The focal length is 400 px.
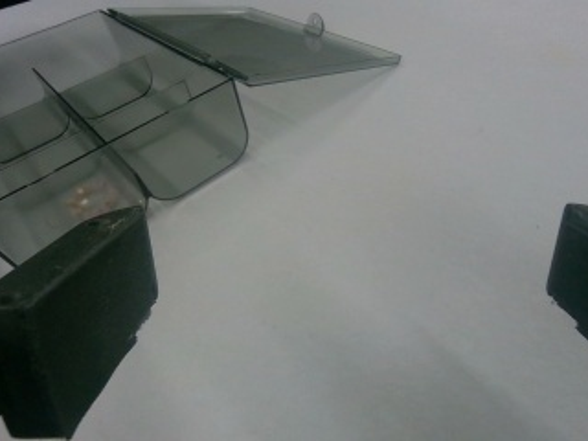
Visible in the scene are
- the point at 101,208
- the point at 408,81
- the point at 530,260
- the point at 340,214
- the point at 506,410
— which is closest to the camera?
the point at 506,410

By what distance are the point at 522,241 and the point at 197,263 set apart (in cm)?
13.4

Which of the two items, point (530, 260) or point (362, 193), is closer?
point (530, 260)

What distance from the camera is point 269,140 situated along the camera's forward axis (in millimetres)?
228

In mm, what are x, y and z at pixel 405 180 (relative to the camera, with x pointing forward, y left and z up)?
(188, -53, 19)

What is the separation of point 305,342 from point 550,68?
8.85 inches

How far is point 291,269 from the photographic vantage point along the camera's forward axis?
0.164 m

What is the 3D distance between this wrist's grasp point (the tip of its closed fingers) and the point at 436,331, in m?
0.051

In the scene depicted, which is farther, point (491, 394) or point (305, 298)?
point (305, 298)

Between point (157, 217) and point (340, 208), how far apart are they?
89mm

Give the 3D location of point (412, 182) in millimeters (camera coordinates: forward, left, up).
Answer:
(186, -56, 18)

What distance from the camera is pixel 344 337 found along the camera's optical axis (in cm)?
14.0

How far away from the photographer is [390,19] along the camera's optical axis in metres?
0.317

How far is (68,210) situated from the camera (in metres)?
0.210

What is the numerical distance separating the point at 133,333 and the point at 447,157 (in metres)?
0.167

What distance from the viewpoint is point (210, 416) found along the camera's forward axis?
129mm

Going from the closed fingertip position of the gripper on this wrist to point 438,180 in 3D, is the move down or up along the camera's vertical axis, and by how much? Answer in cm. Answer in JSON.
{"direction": "up", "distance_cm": 2.5}

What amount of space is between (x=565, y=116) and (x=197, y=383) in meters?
0.217

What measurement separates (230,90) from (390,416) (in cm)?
15.5

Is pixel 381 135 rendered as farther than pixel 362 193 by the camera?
Yes

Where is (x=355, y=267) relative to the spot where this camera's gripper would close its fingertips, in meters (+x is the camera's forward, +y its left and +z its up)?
(0.048, -0.008, -0.012)

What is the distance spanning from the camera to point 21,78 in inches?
11.35

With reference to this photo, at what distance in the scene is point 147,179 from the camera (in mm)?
208

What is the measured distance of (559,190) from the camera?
0.167 meters

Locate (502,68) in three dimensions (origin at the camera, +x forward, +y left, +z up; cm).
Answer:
(24.0, -13.1, 9.5)

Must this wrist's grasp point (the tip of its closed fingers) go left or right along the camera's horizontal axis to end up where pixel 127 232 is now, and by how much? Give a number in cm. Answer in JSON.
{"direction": "left", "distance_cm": 4.9}

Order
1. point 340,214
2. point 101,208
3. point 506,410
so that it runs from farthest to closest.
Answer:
point 101,208, point 340,214, point 506,410
